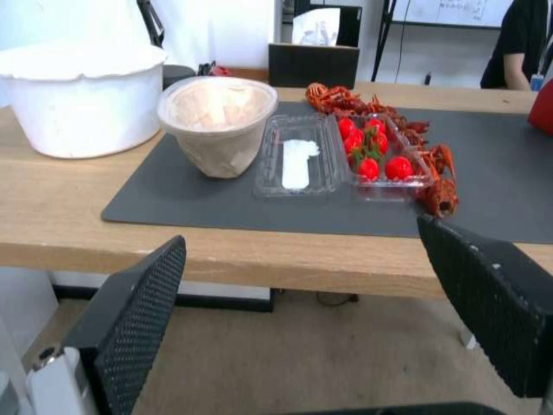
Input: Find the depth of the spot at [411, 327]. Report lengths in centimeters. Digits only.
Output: 117.7
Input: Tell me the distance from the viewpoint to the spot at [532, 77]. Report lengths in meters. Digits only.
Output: 1.594
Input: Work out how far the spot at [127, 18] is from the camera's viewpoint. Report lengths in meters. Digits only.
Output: 0.781
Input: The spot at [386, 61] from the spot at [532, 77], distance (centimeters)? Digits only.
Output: 132.5
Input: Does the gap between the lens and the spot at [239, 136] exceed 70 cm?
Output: no
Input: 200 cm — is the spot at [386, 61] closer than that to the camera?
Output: no
